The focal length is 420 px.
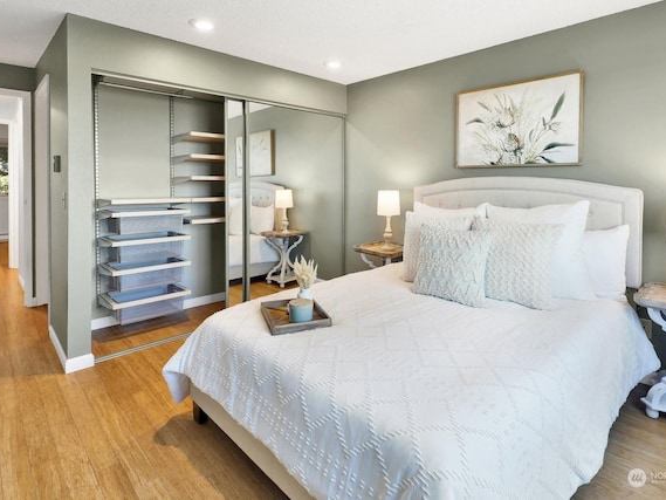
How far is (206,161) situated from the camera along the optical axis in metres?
3.99

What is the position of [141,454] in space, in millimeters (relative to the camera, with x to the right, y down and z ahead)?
(-928, 992, 2073)

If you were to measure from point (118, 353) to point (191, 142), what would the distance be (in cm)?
193

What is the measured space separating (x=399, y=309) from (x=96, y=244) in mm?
2670

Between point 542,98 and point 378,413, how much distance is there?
2.78m

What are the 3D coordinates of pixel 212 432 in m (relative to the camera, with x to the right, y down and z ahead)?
(-0.63, 0.96, 2.25)

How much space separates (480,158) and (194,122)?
8.41 feet

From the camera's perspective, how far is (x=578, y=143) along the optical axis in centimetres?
291

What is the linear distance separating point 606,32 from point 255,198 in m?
2.97

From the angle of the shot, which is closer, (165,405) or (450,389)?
(450,389)

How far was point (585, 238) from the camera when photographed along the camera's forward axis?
8.49 ft

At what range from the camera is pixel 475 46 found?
3333 mm

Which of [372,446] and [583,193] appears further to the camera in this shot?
[583,193]

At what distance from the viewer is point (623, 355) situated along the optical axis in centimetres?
211

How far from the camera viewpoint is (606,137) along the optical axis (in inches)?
110

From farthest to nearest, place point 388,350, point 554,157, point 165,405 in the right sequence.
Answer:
point 554,157 → point 165,405 → point 388,350

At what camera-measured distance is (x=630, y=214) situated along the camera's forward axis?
2586 mm

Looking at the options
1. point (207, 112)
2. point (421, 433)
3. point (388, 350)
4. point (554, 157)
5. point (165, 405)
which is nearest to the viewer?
point (421, 433)

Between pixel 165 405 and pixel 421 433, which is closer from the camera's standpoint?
pixel 421 433

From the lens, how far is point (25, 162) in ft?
14.3

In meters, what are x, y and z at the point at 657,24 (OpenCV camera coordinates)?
(1.99, -1.39, 2.54)

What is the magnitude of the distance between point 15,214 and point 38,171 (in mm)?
2765

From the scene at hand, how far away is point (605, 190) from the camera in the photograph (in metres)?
2.69
